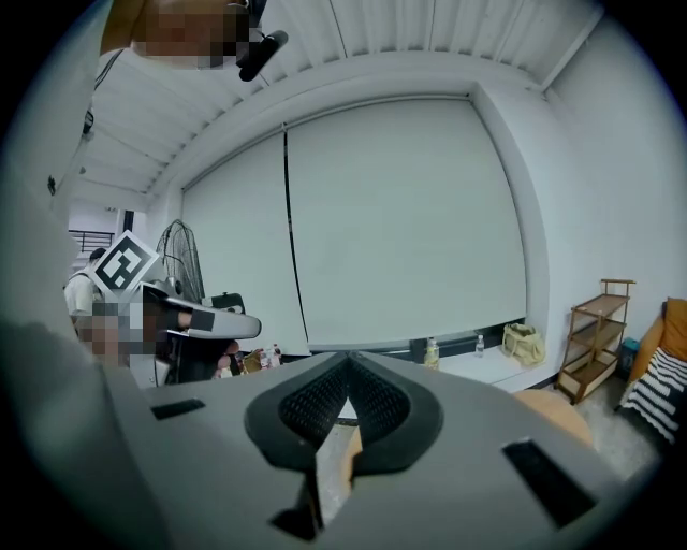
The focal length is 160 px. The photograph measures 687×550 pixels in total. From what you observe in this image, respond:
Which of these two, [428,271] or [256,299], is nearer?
[428,271]

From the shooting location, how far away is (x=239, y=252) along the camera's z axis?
133.2cm

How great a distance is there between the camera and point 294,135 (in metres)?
1.183

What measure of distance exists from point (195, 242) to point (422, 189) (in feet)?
7.750

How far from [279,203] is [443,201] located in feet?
4.103

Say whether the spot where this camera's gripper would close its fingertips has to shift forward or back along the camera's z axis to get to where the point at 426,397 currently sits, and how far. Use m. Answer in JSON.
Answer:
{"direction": "back", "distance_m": 0.052}

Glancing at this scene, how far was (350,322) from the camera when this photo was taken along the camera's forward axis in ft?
3.699

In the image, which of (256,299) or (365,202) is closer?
(365,202)

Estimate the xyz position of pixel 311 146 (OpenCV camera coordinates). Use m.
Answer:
(-0.294, -1.064, 1.152)

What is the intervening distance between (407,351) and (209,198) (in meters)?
2.553

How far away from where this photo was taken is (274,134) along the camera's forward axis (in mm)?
1231

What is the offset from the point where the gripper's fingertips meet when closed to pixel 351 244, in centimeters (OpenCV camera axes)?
(4.0, -25.2, 100.5)

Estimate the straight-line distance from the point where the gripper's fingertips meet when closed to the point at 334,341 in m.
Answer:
1.145

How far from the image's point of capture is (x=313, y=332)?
1.188m

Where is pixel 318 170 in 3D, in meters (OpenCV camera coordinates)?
(-0.224, -0.809, 1.145)

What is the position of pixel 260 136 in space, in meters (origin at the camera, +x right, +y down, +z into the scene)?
(-0.868, -1.369, 1.236)

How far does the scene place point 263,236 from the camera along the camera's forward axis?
1269mm

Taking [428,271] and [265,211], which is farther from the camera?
[265,211]

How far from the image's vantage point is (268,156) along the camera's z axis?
1.246m

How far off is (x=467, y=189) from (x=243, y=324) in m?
1.402

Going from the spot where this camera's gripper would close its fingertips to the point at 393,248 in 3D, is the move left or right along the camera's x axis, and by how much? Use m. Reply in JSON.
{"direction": "right", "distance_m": 0.317}

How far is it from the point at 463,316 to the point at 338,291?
2.931 feet

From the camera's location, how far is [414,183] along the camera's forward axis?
3.296ft

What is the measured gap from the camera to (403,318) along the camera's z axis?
1.053m

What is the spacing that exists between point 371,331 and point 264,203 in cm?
135.6
